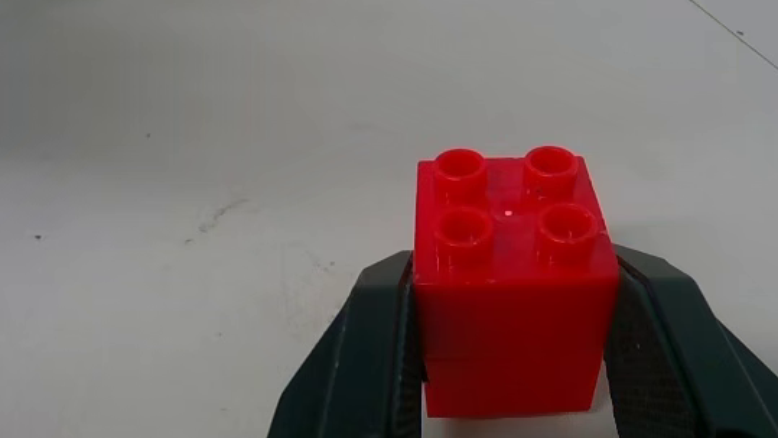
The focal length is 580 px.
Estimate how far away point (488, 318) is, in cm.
8.1
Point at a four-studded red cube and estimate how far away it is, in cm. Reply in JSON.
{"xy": [514, 278], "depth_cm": 7.8}
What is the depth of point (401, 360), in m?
0.066
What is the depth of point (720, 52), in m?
0.205
